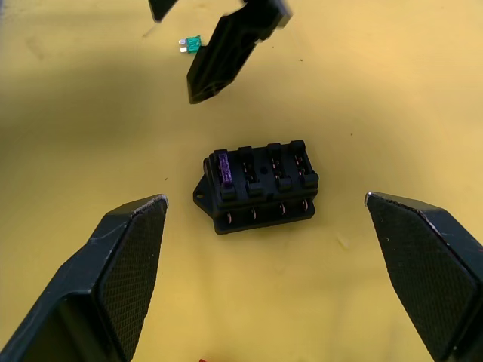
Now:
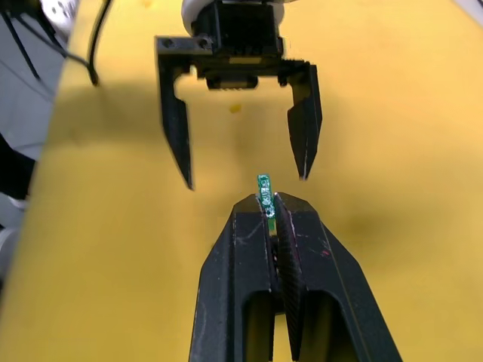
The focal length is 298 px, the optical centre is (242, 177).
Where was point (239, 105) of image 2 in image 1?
hidden
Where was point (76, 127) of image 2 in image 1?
[37, 41]
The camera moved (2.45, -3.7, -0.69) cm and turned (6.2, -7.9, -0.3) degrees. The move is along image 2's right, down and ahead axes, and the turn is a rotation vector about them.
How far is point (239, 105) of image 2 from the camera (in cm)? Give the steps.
Same point in image 1: hidden, so can't triangulate
Estimated depth ≈ 27.1 cm
